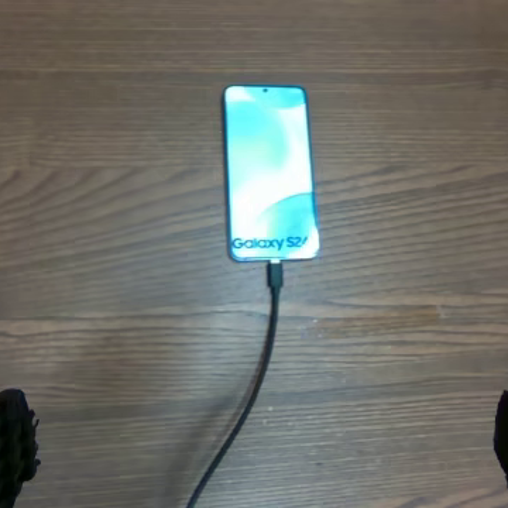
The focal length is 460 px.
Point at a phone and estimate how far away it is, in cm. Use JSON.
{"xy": [273, 209], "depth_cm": 39.0}
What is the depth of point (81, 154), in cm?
38.4
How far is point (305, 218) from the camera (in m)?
0.393
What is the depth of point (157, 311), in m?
0.368
